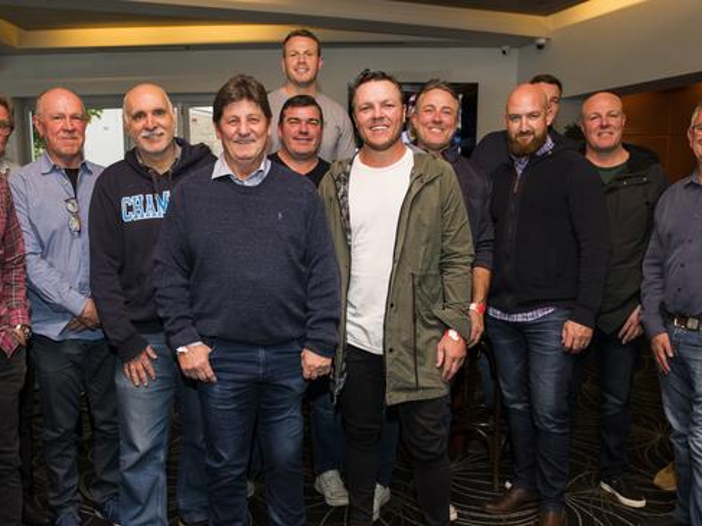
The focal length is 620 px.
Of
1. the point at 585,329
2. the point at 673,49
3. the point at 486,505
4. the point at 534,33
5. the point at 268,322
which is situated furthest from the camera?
the point at 534,33

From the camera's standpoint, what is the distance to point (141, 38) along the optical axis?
7523mm

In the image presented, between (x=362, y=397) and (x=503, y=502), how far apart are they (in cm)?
97

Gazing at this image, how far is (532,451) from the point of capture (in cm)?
264

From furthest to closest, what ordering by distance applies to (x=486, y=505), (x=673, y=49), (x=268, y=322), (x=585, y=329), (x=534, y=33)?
1. (x=534, y=33)
2. (x=673, y=49)
3. (x=486, y=505)
4. (x=585, y=329)
5. (x=268, y=322)

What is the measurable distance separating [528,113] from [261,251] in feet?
3.87

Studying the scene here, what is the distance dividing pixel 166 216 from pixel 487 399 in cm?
206

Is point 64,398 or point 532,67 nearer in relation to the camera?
point 64,398

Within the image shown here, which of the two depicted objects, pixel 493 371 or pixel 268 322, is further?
pixel 493 371

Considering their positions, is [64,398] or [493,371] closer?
[64,398]

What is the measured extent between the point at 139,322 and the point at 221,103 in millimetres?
799

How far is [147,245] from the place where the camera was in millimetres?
2103

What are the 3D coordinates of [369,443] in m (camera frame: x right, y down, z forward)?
(0.07, 0.65, 2.25)

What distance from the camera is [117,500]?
2513mm

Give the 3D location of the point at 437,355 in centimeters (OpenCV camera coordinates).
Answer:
(29, 31, 214)

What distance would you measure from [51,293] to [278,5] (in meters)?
4.47

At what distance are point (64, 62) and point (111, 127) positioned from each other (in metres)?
1.03

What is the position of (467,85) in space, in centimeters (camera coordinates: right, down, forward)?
(146, -222, 788)

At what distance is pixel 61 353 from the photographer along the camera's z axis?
2304 millimetres

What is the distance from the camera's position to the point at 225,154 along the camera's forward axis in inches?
77.7

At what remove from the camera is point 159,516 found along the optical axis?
221 centimetres

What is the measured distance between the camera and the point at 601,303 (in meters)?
2.54

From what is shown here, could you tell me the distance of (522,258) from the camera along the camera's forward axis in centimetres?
241
